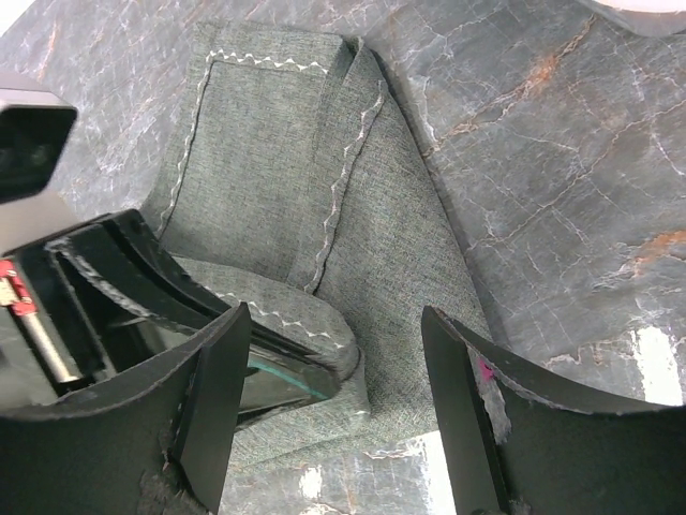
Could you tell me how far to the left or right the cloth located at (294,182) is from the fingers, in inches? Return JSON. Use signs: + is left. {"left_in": 1.1}
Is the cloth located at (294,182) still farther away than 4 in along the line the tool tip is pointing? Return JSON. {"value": true}
